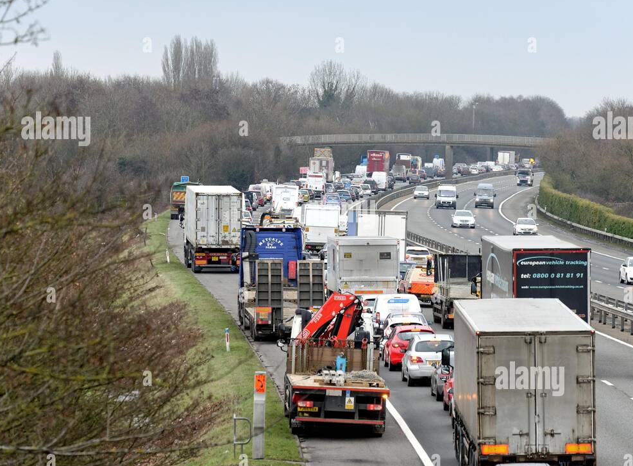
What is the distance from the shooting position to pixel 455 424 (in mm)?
22649

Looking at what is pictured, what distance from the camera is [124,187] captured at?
45.2ft

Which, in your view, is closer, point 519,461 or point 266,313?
point 519,461

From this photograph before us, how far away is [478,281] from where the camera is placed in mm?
44197

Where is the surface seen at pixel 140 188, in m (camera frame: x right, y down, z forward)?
(-1.82, -0.46, 12.85)

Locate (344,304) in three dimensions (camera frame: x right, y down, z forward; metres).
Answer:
(0.60, 1.54, 26.50)

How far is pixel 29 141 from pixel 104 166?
893 centimetres

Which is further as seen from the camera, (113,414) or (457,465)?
(457,465)

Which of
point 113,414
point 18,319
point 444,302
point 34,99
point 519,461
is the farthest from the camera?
point 444,302

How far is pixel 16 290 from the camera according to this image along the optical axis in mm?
11435

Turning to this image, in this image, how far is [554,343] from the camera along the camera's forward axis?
19.6 metres

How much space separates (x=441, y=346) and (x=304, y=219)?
36.6 m

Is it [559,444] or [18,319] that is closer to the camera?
[18,319]

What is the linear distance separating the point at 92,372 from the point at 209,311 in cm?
3401

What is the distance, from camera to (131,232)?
15.8 meters

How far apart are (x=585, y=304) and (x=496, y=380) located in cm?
1392

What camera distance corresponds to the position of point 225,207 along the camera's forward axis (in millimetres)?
58980

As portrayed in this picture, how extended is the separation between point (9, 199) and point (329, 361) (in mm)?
13179

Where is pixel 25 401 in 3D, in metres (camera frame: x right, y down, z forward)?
(-2.81, 1.63, 12.01)

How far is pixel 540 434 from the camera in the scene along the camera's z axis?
19211 millimetres

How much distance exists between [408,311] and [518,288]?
765cm

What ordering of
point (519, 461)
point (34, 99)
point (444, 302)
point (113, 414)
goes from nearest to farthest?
point (113, 414)
point (519, 461)
point (34, 99)
point (444, 302)

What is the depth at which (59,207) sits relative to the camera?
48.7ft
